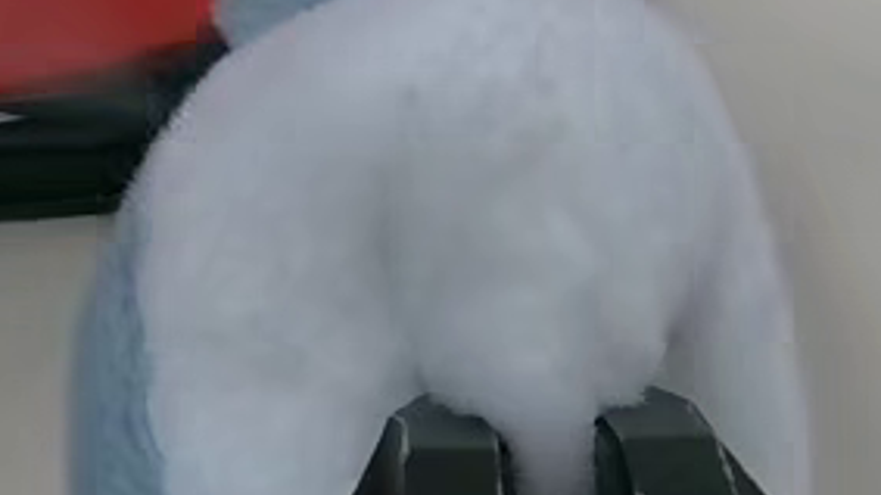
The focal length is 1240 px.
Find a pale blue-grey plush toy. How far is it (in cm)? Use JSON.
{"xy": [452, 182], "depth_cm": 9.2}
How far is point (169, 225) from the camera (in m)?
0.10
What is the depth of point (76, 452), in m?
0.10
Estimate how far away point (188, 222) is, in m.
0.10
